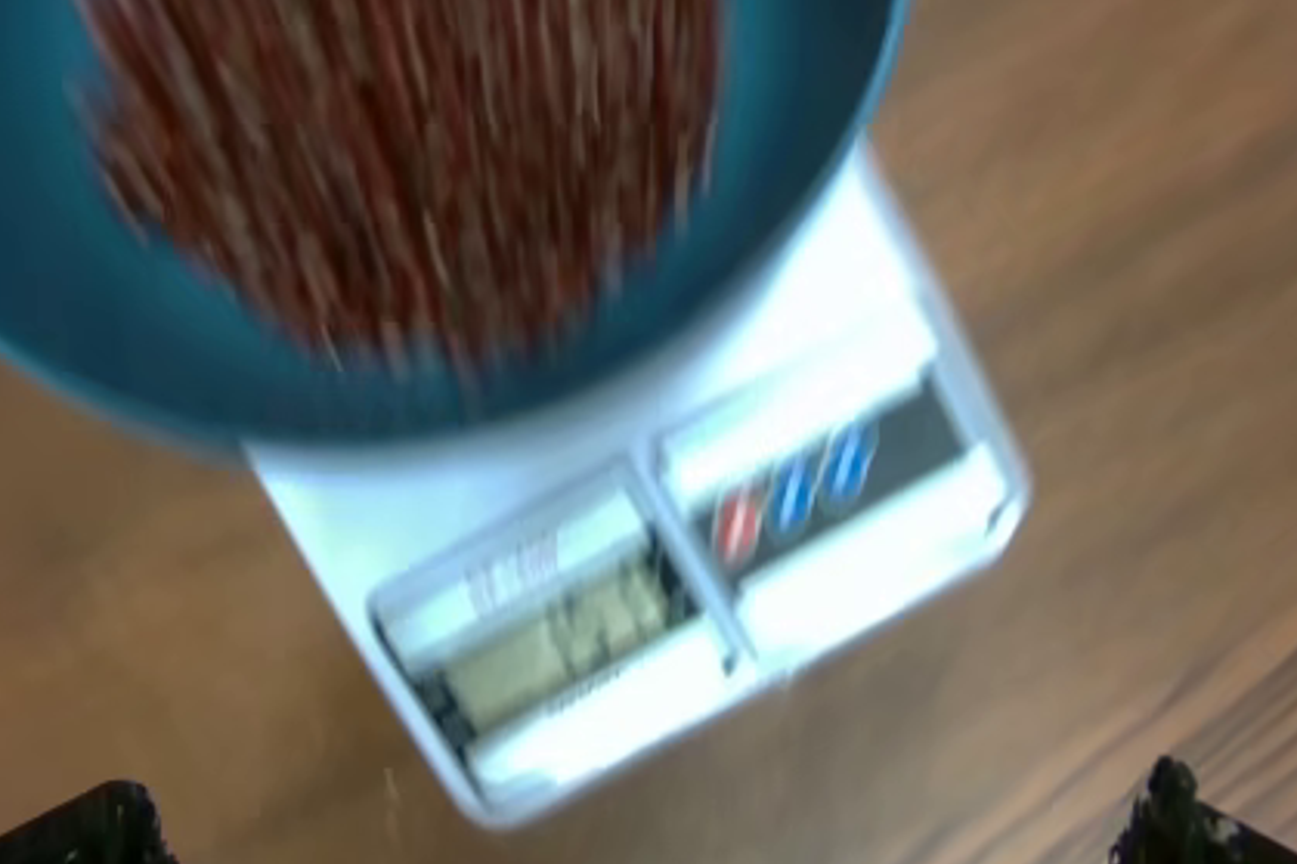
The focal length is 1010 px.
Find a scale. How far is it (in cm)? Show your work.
Position in the image: (598, 562)
Edge pixels: (361, 650), (967, 346)
Size in pixels = sqrt((967 - 361)^2 + (650 - 346)^2) = 678 px
Physical size: about 15.4 cm
Depth = focal length * physical size / size in pixels = 1010 * 15.4 / 678 = 22.9 cm
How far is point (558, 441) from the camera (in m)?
0.22
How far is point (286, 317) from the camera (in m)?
0.19
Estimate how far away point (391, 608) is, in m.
0.23
